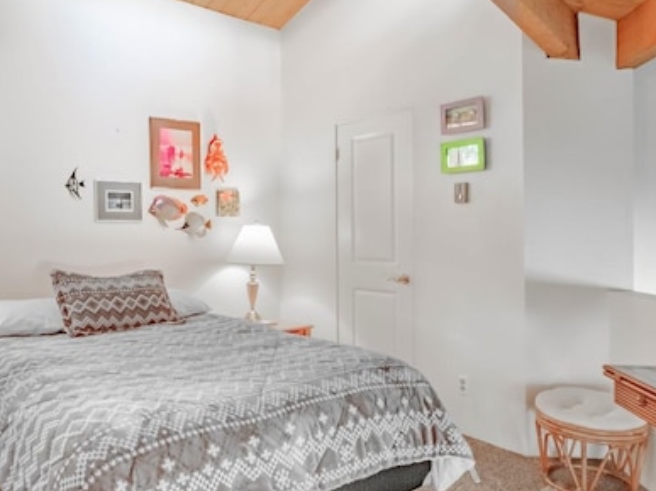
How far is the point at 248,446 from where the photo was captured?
5.05 feet

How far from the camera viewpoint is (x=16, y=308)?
2.60 meters

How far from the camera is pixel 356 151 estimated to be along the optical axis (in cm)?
390

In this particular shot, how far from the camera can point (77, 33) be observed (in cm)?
329

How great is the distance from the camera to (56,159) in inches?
125

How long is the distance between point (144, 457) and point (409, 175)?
8.69ft

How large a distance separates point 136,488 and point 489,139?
2.62 m

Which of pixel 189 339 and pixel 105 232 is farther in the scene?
pixel 105 232

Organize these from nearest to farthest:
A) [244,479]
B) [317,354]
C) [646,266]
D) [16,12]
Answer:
[244,479], [317,354], [16,12], [646,266]

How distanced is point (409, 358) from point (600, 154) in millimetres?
1607

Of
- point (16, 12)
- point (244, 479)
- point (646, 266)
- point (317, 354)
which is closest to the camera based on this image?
point (244, 479)

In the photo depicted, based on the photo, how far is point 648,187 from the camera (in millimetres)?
3625

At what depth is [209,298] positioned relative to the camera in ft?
13.0

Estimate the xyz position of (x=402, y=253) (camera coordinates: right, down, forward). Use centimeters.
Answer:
(47, 5, 362)

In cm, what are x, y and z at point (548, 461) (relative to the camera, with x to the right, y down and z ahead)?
(108, 108, 282)

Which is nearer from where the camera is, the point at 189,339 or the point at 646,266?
the point at 189,339

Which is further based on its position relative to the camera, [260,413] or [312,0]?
[312,0]

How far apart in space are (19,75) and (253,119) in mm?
1783

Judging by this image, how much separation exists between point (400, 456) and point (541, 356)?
139 cm

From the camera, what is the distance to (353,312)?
3926 mm

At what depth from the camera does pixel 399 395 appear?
205cm

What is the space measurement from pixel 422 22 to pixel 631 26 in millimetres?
1105

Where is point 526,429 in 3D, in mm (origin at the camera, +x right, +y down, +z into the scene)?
(1040, 989, 3010)
